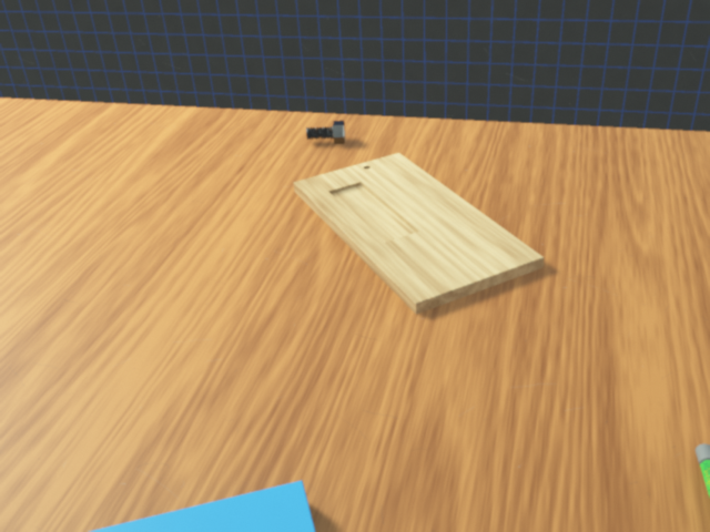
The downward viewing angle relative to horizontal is 34 degrees.
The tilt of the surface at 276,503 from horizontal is 0 degrees.
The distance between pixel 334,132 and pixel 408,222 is 169 mm.
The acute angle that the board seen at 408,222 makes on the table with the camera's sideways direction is 63 degrees.
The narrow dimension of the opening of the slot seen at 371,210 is 29 mm.
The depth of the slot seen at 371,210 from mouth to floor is 3 mm.
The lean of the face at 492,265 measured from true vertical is 90 degrees.
